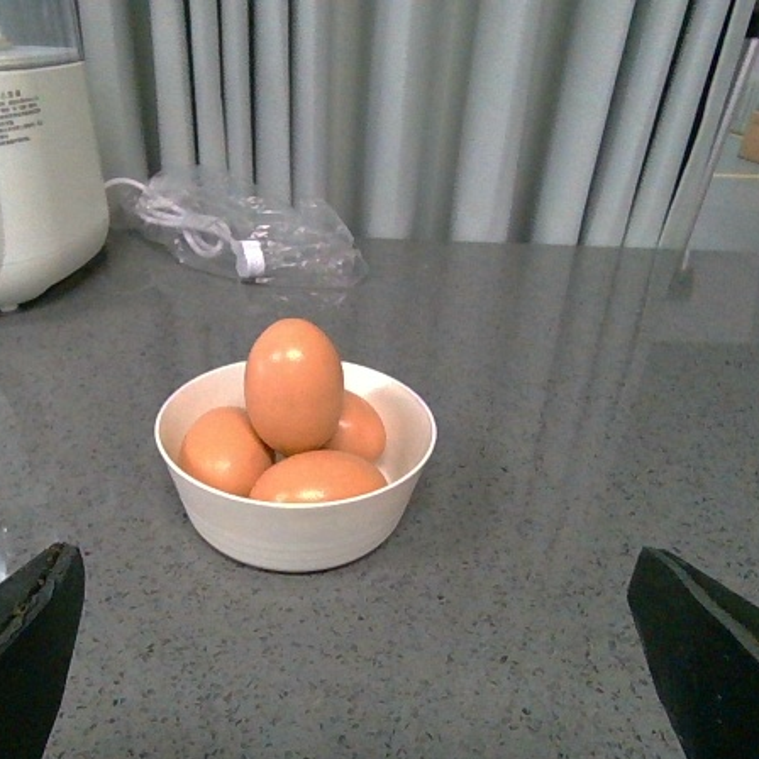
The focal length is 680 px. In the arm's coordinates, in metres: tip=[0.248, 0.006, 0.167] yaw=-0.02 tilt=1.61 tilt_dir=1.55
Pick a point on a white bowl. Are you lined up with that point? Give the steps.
White bowl: pixel (293, 529)
Going straight down, the gripper lands: below the image
Gap right in the image ≈ -0.008 m
Gap up in the image ≈ 0.122 m
Image right, in the arm's axes = (cos(yaw), sin(yaw)) = (cos(-0.02), sin(-0.02)) = (1.000, -0.020)
Image up, in the arm's axes = (-sin(yaw), cos(yaw)) = (0.020, 1.000)
Move = gap right * image right + gap up * image up = -0.008 * (1.000, -0.020) + 0.122 * (0.020, 1.000) = (-0.006, 0.122) m
Target = tip + move = (0.248, 0.006) + (-0.006, 0.122) = (0.242, 0.128) m
Length of the move = sqrt((-0.006)^2 + 0.122^2) = 0.122 m
Lined up (within 0.02 m)? 0.122 >= 0.02, so no
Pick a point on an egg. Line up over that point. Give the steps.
Egg: pixel (293, 383)
Going straight down, the gripper lands: below the image
Gap right in the image ≈ -0.008 m
Gap up in the image ≈ 0.166 m
Image right, in the arm's axes = (cos(yaw), sin(yaw)) = (cos(-0.02), sin(-0.02)) = (1.000, -0.020)
Image up, in the arm's axes = (-sin(yaw), cos(yaw)) = (0.020, 1.000)
Move = gap right * image right + gap up * image up = -0.008 * (1.000, -0.020) + 0.166 * (0.020, 1.000) = (-0.005, 0.166) m
Target = tip + move = (0.248, 0.006) + (-0.005, 0.166) = (0.243, 0.172) m
Length of the move = sqrt((-0.005)^2 + 0.166^2) = 0.166 m
Lined up to begin with (within 0.02 m)? 0.166 >= 0.02, so no
